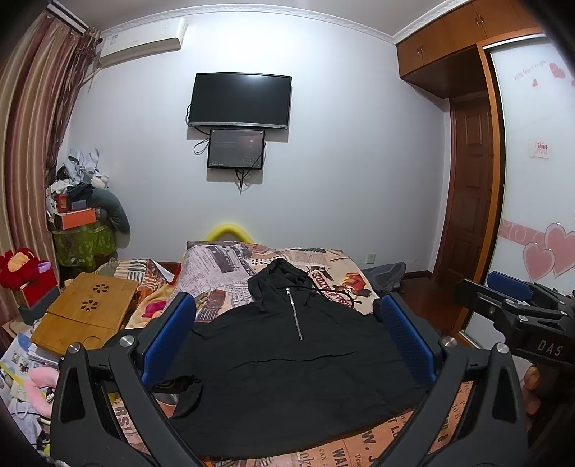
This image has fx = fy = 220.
Could you work out the distance between the bed at (222, 265) and the black hoodie at (287, 359)? Give it in m. A rough figure will do.
Approximately 0.5 meters.
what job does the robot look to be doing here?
folding or laying out clothing
Looking from the camera, how much further away is the black hoodie at (287, 359) than the spot at (423, 335)? Give it in m. A rough figure will do.
Approximately 0.3 meters.
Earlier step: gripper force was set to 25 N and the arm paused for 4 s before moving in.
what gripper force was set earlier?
25 N
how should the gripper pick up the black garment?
Pinch a fold of the fabric away from the zipper and lift slowly so it doesn't drag the bedding.
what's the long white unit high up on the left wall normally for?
cooling or heating the room
Is the spot at (461, 151) less than 0.9 meters out from the lens?
No.
Depth of the bed at (222, 265) from the viewer? Give it in m. A rough figure will do.
Approximately 0.8 meters.
